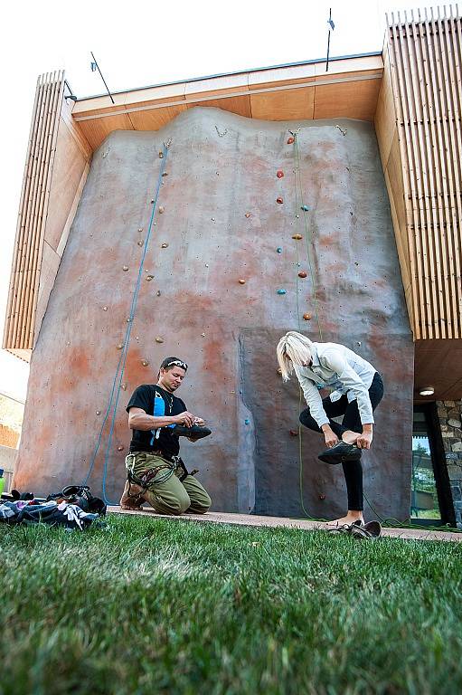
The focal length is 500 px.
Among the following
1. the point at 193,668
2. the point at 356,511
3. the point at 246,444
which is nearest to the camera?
the point at 193,668

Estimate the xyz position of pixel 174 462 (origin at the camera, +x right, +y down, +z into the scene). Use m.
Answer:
(-0.45, 0.92, 3.98)

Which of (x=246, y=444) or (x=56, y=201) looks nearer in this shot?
(x=246, y=444)

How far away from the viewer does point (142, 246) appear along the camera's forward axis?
249 inches

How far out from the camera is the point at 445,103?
18.8ft

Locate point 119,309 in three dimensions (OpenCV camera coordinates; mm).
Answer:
(-1321, -446, 5961)

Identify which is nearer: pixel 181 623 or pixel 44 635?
pixel 44 635

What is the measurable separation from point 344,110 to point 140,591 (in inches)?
280

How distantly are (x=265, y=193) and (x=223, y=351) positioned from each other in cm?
231

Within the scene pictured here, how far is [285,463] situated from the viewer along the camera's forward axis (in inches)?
209

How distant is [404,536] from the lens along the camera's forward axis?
2828mm

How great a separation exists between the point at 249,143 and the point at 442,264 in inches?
121

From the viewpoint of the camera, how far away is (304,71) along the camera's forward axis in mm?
6469

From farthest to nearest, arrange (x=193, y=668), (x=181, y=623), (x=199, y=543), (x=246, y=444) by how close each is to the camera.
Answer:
(x=246, y=444) > (x=199, y=543) > (x=181, y=623) > (x=193, y=668)

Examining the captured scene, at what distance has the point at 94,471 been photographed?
5355 mm

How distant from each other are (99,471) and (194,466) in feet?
3.43

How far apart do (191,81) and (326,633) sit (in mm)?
7380

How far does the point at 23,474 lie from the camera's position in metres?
5.80

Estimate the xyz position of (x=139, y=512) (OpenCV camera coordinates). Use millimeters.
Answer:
(-661, 1194, 3631)

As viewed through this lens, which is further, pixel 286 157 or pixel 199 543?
pixel 286 157

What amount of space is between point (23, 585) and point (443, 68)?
21.9 feet

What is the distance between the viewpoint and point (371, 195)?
6.46 metres

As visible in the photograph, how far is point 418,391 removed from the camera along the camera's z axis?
25.8 feet
